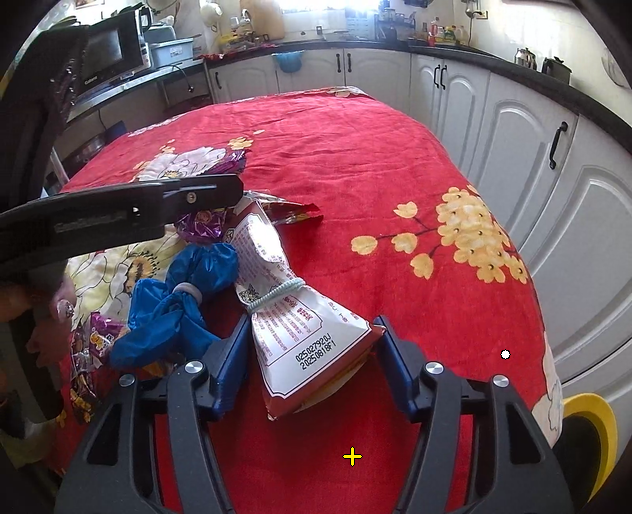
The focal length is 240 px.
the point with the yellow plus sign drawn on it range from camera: 3 in.
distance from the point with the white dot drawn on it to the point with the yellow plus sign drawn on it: 4 in.
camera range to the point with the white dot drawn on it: 4 in.
